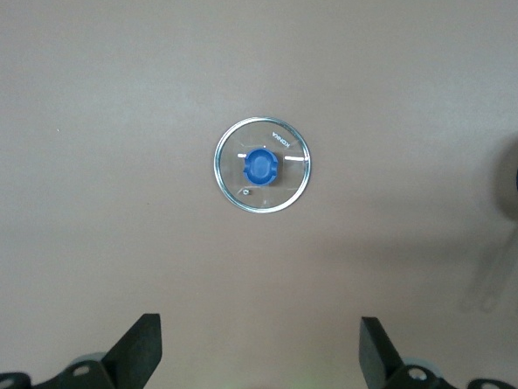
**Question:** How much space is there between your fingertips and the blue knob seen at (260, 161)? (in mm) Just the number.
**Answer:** 417

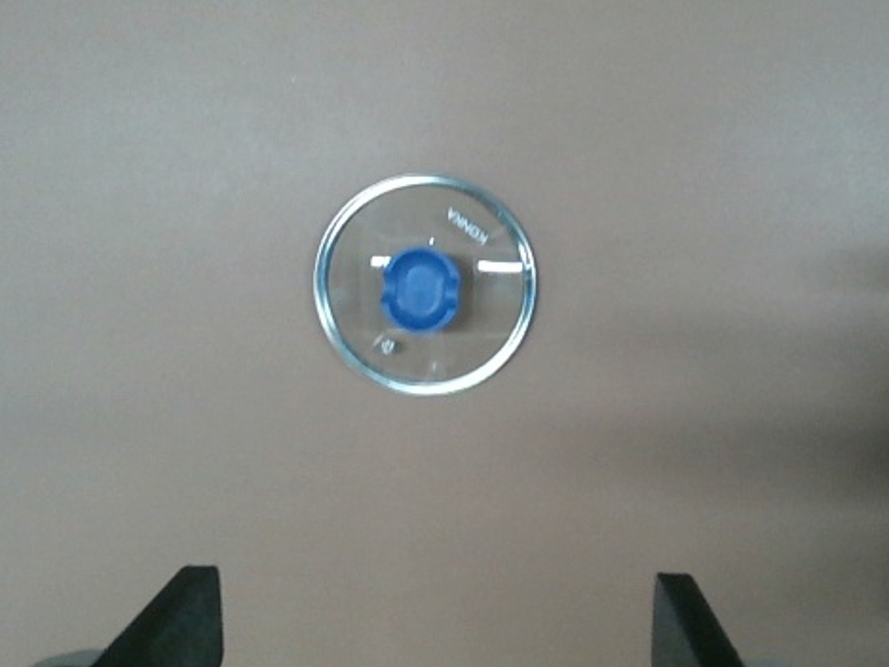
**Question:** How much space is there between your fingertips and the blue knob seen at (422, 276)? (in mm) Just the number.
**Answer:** 377

